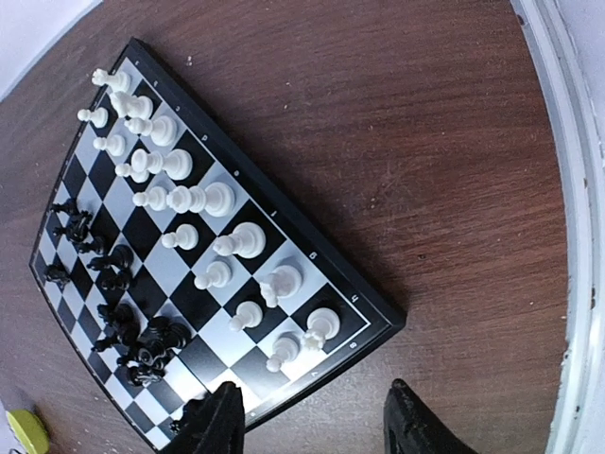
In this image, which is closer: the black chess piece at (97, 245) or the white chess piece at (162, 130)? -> the white chess piece
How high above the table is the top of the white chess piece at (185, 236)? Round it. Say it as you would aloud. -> four centimetres
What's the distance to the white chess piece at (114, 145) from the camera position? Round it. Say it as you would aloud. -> twenty centimetres
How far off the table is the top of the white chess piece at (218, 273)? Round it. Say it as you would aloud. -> four centimetres
